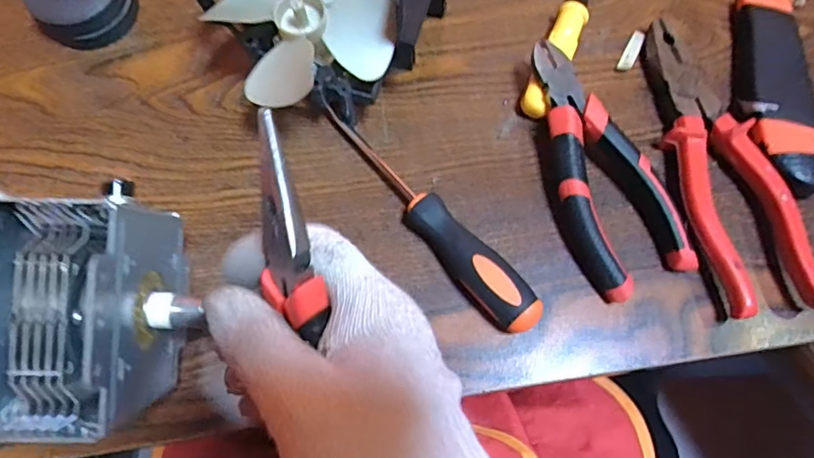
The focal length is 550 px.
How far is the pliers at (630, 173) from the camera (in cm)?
32.5
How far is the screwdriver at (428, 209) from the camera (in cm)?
31.9
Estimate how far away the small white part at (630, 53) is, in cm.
36.9
